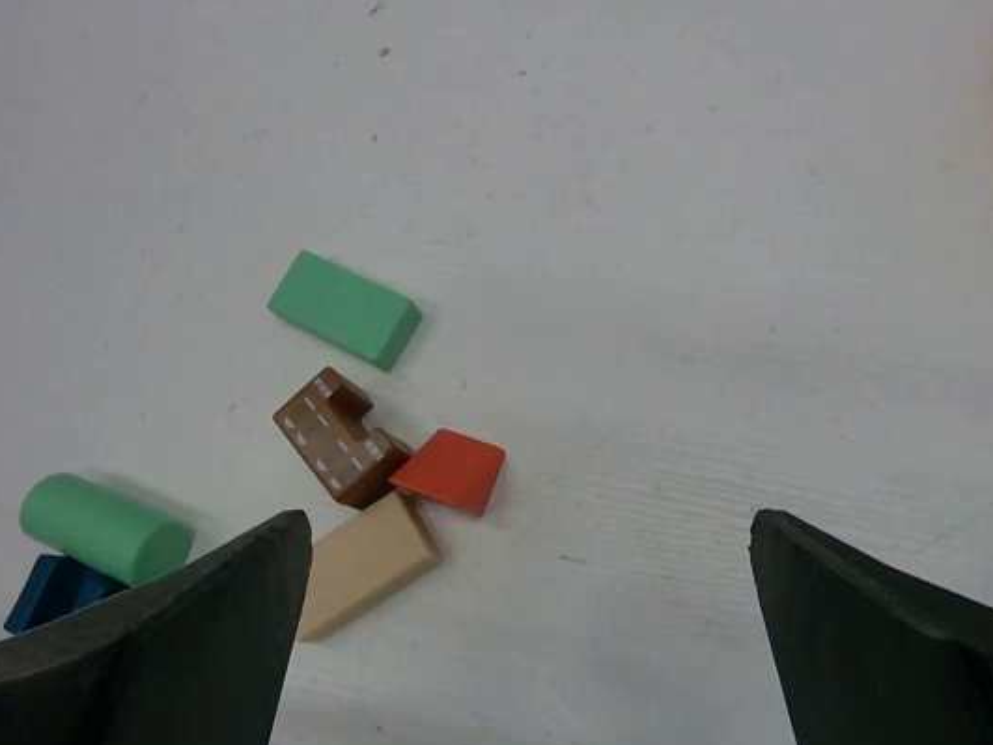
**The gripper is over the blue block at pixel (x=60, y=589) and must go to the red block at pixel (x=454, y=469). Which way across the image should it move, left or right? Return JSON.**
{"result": "right"}

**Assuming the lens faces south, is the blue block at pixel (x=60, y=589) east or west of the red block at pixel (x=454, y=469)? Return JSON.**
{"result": "east"}

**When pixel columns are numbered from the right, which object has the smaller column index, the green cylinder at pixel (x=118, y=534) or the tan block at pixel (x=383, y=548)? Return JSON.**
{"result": "the tan block"}

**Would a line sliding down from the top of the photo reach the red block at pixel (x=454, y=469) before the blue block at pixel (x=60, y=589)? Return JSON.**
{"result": "yes"}

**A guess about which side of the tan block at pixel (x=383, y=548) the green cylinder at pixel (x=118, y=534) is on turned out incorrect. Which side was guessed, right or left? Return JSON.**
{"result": "right"}

